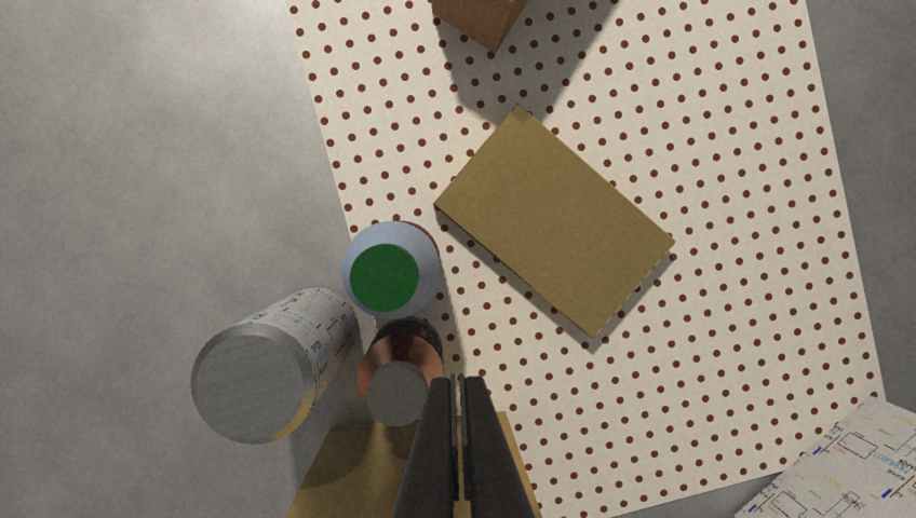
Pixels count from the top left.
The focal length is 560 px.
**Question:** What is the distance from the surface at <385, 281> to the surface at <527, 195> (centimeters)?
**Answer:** 13.5 cm

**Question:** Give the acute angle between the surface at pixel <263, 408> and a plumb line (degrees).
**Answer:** 90°

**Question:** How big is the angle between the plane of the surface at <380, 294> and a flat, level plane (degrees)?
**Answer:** 0°

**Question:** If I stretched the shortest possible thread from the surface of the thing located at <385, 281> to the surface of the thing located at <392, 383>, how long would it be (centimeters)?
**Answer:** 1.3 cm

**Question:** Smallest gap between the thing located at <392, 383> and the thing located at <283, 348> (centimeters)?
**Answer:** 1.1 cm

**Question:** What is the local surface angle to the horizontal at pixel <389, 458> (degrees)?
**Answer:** 90°

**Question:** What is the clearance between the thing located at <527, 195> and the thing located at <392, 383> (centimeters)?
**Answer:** 6.1 cm

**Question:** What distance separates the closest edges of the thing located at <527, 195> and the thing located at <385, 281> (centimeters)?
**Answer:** 1.5 cm

